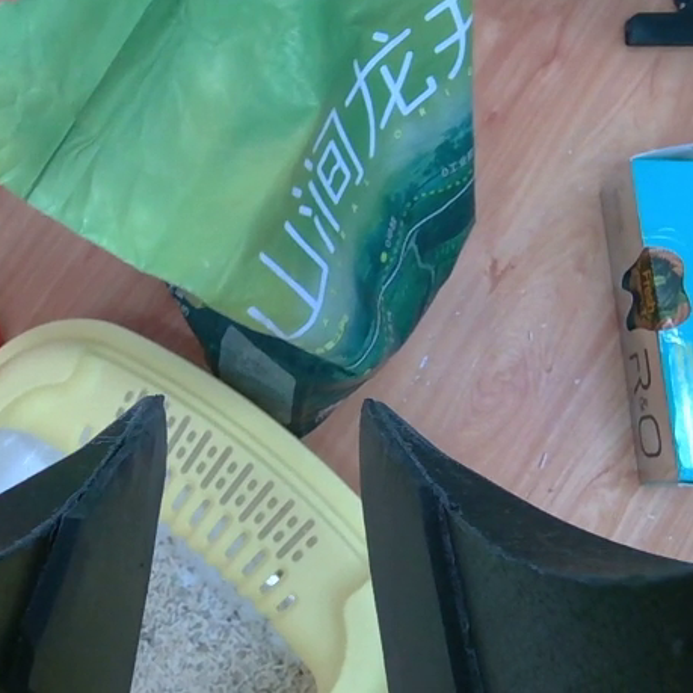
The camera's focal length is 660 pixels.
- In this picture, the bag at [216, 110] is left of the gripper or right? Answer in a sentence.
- From the hand's current position, the bag at [216, 110] is to the left.
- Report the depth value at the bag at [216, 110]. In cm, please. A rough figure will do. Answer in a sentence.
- The distance between the lens and the bag at [216, 110] is 22 cm.
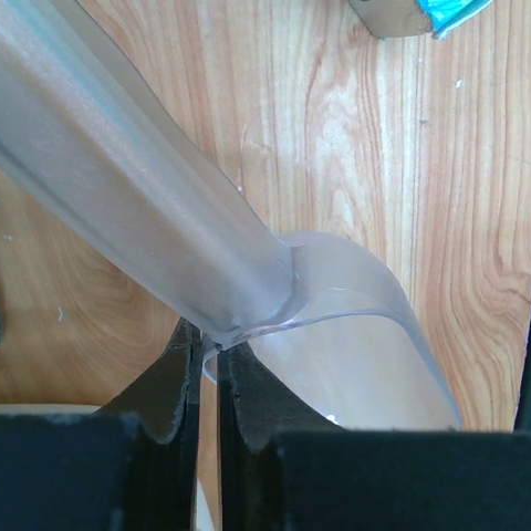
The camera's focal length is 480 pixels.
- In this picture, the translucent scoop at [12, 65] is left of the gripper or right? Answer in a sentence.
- From the hand's current position, the translucent scoop at [12, 65] is to the left.
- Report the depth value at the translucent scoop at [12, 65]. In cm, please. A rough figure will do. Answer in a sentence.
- The distance between the lens and the translucent scoop at [12, 65] is 8 cm.
